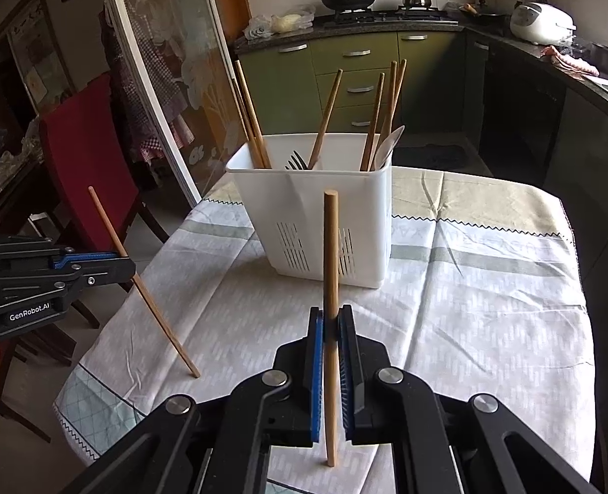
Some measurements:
How far does the spot at (285,282) lie from the point of view of this shot (centimeters)? Number only.
36.6
Let me know the depth of the red chair located at (78,154). Use centimeters. Number only.
79.0
i need the depth for the spot at (146,156)
Use centimeters. Number only.
125.4
Find the distance between the spot at (307,56) and the red chair located at (78,154). Use centimeters. Number only.
122.4
Which one is more in the foreground, the spot at (242,209) or the spot at (469,77)?
spot at (242,209)
Between the spot at (91,427) and the spot at (447,83), which is at greater depth?
spot at (447,83)
